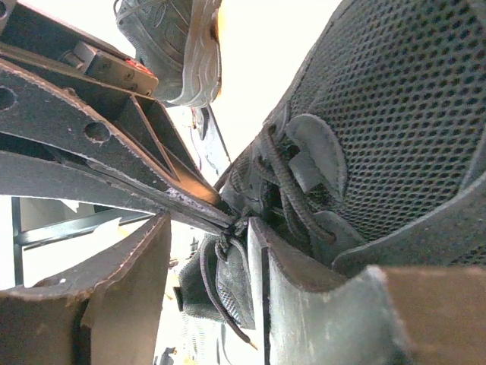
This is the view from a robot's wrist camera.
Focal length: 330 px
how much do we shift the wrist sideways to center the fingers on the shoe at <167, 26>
left: 5.2cm
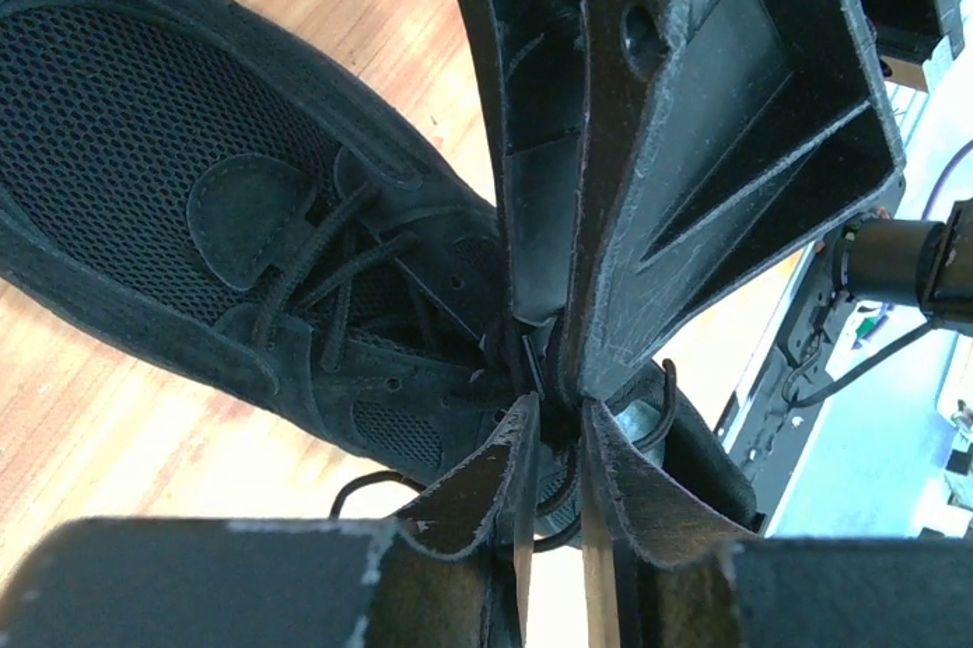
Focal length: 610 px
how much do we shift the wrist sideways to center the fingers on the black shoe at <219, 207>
left: 7.2cm
